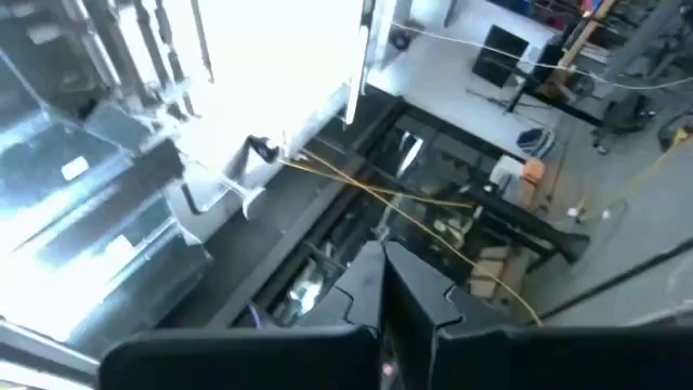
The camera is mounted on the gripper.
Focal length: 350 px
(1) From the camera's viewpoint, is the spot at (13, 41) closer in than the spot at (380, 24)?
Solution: Yes.
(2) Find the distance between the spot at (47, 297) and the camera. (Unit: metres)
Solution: About 2.55 meters.
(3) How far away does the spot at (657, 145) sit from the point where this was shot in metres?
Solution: About 2.57 meters.
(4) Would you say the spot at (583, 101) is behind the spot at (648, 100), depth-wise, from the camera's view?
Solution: Yes.
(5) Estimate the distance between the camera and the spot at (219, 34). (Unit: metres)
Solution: About 2.48 meters.
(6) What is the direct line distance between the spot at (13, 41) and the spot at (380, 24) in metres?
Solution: About 3.40 meters.
